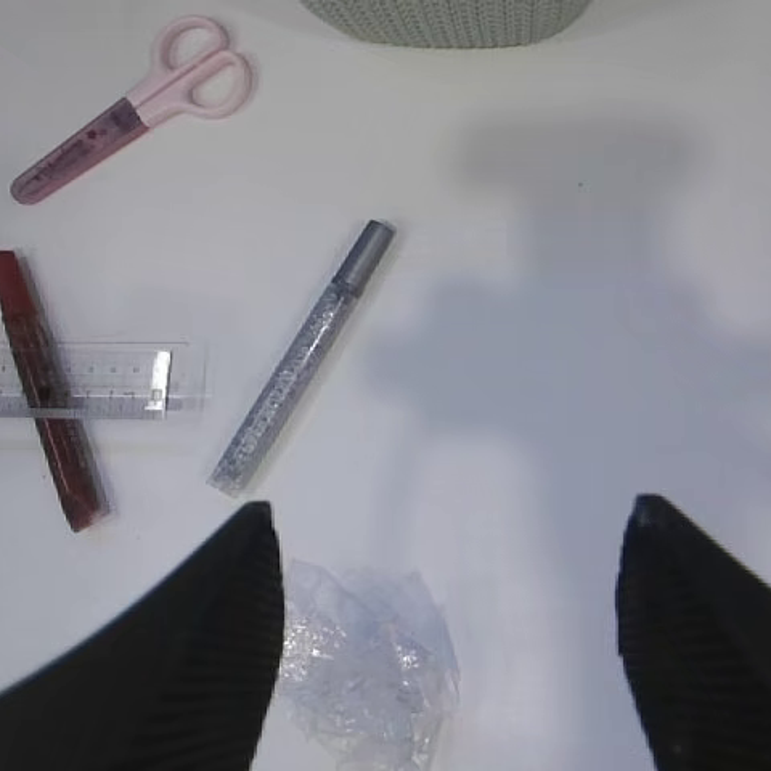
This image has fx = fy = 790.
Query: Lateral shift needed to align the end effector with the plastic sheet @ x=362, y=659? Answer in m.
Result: Best guess: 0.031 m to the left.
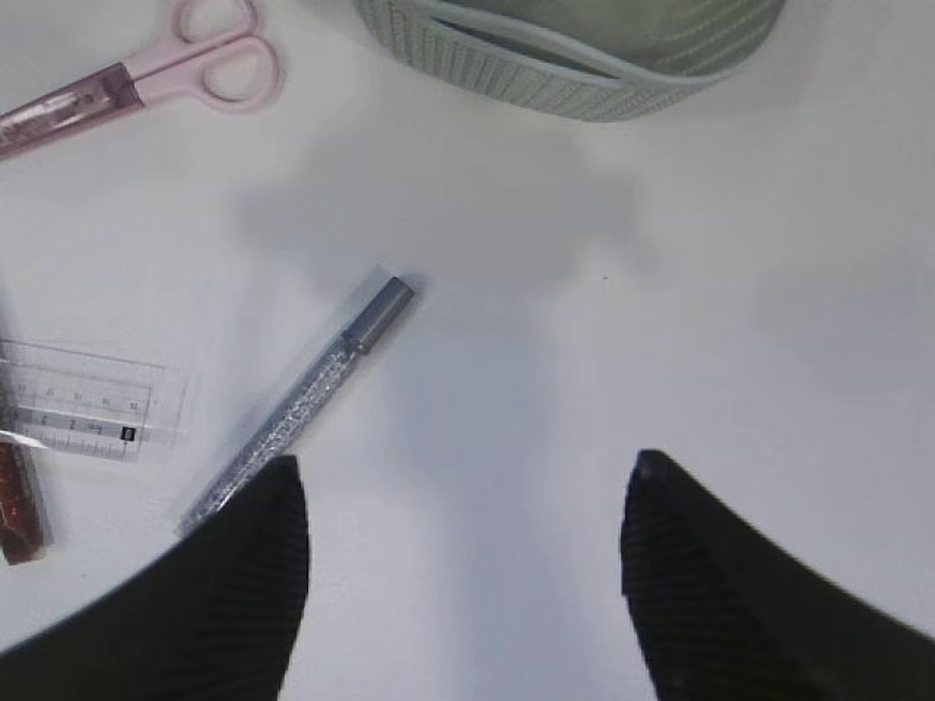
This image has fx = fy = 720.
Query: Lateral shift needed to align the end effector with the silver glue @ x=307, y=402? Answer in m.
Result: Best guess: 0.058 m to the left.
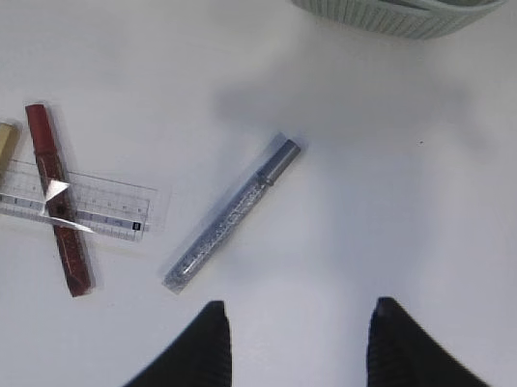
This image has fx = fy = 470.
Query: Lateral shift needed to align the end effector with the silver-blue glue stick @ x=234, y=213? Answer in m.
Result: Best guess: 0.039 m to the left.
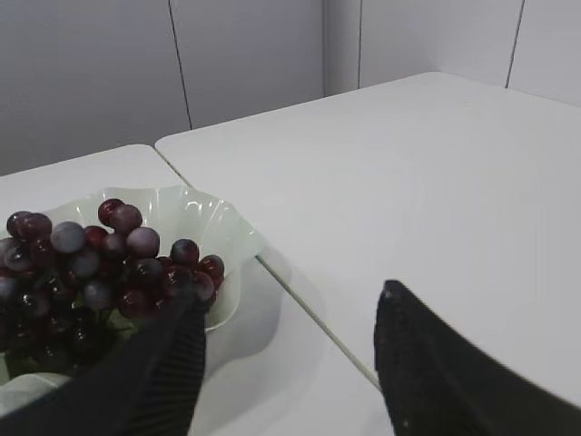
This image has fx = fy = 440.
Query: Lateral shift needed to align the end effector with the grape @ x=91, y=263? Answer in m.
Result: Best guess: 0.116 m to the left.
